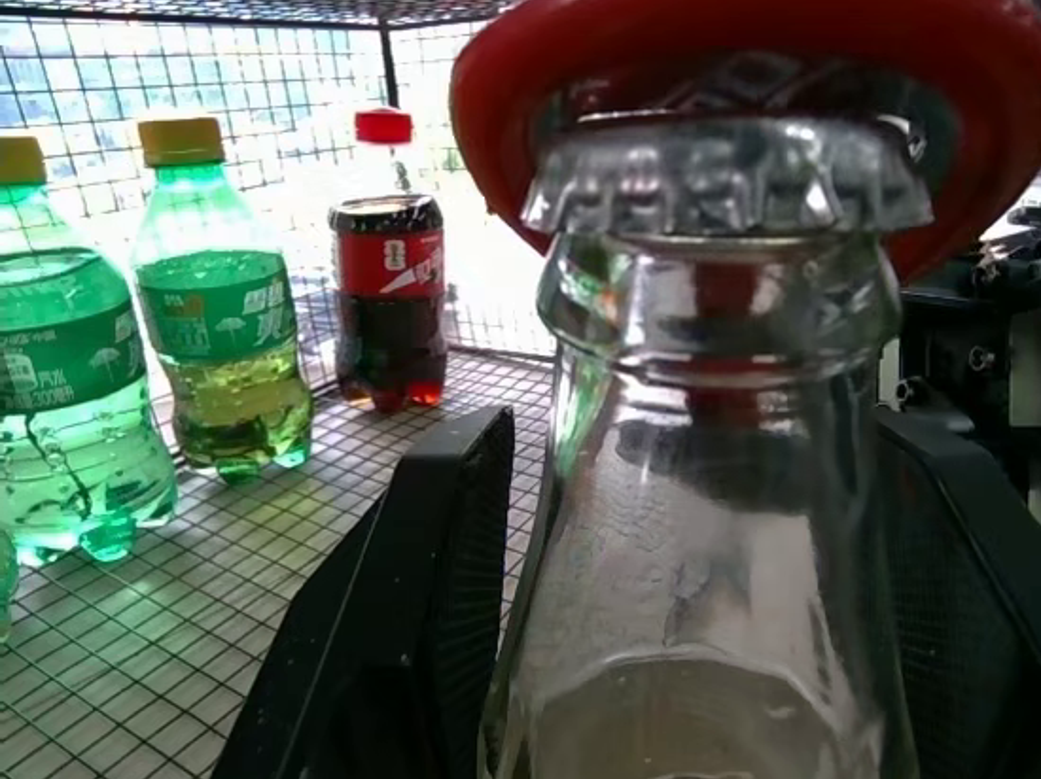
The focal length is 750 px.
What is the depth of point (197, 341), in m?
0.310
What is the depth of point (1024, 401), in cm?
13.4
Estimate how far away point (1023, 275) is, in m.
0.128
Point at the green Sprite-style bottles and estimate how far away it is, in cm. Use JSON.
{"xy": [218, 314], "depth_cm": 30.9}
